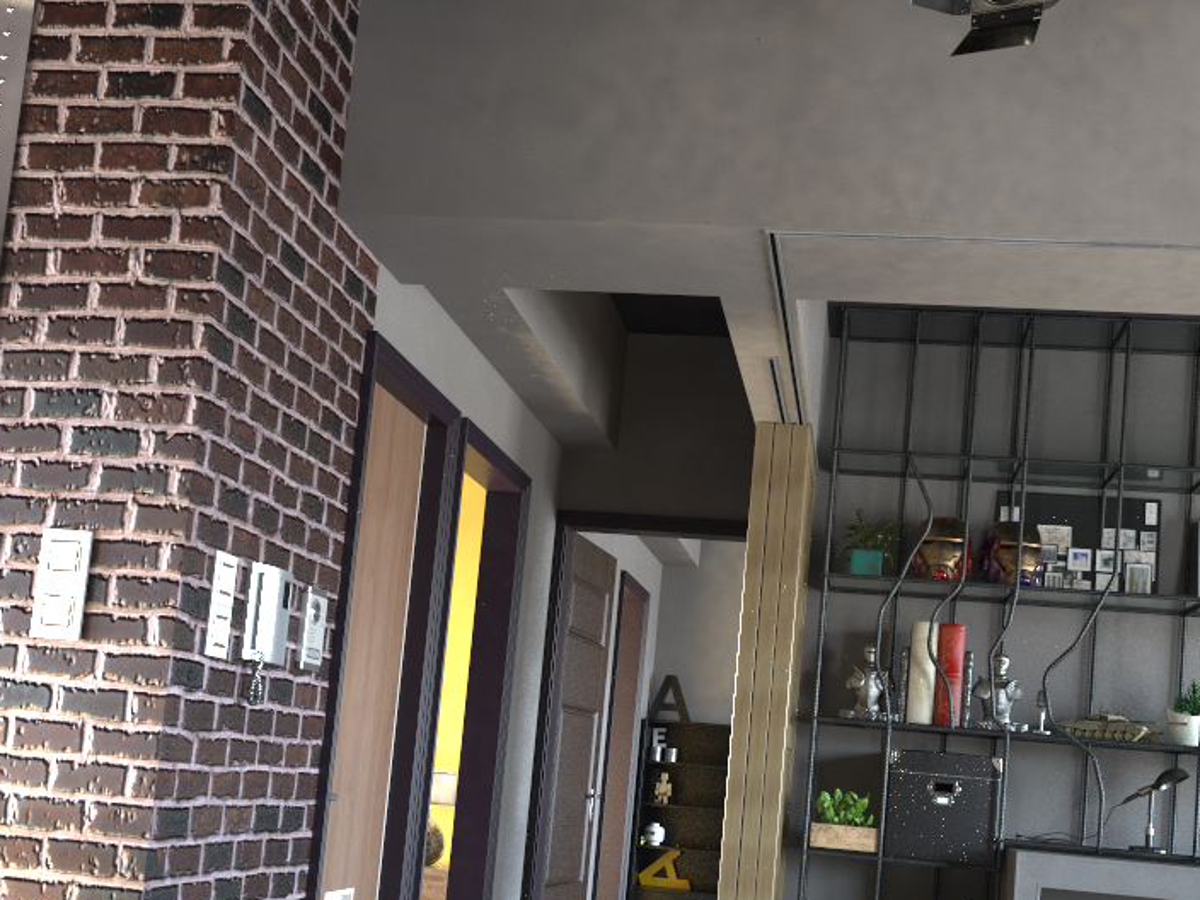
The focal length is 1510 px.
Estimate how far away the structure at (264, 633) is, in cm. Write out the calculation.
Edges: (274, 566), (257, 704)
True size: about 37.1 cm
Apparent size = sqrt((274 - 257)^2 + (704 - 566)^2) = 139 px
Distance from the camera = focal length * true size / apparent size = 1510 * 37.1 / 139 = 403.0 cm
